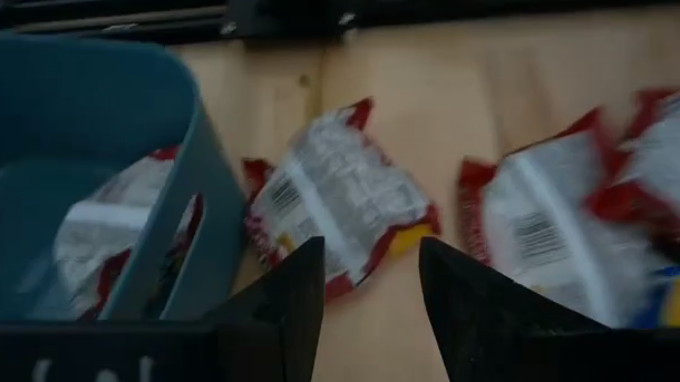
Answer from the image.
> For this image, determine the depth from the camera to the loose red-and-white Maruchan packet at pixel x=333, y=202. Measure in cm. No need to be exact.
20 cm
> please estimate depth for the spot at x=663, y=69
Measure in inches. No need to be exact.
11 in
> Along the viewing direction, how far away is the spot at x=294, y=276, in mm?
76 mm
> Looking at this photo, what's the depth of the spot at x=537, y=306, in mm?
63 mm
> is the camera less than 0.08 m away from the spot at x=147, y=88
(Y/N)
N
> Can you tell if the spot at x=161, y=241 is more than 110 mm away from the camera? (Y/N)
Y
